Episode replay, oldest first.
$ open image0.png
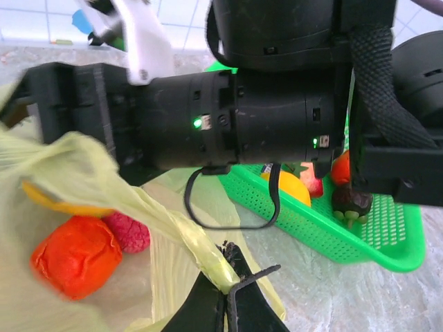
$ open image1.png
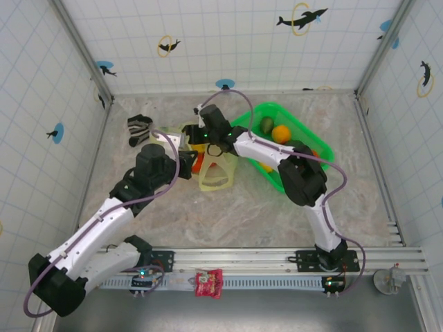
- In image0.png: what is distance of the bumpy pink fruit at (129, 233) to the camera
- 0.277 meters
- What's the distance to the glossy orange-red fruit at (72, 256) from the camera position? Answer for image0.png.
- 0.231 meters
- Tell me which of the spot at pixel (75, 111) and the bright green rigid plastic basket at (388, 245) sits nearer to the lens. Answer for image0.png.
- the spot at pixel (75, 111)
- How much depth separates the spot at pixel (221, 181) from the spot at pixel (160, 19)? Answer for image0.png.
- 0.186 meters
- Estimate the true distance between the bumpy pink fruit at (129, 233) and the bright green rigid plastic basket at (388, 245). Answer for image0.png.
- 0.346 meters
